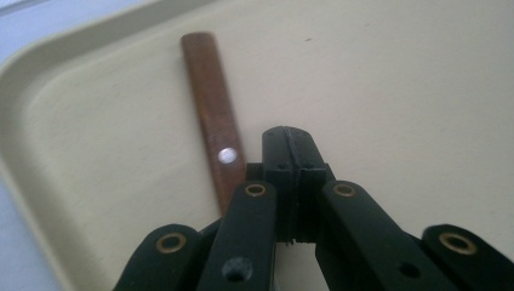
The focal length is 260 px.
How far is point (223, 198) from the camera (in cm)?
10.3
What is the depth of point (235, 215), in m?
0.064
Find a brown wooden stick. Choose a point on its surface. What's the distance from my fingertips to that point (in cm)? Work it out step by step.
Where the fingertips would meet: at (280, 150), depth ≈ 11.2 cm
Brown wooden stick: at (211, 109), depth ≈ 11.8 cm
Ahead = object depth - fingertip depth = 11.8 - 11.2 = 0.6 cm
Right of the fingertips ≈ -3.0 cm
Down from the fingertips ≈ -1.8 cm
Straight-line distance = √(ahead² + right² + down²) = √(0.6² + (-3.0)² + (-1.8)²) = 3.5 cm
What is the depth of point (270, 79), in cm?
13.8
